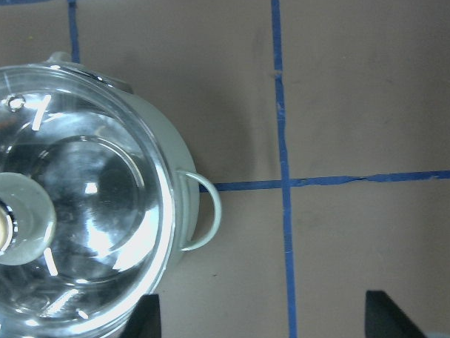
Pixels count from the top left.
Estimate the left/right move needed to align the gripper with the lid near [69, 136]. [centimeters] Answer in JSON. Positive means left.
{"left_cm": 18.8}
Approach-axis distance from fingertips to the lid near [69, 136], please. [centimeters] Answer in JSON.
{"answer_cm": 21.4}
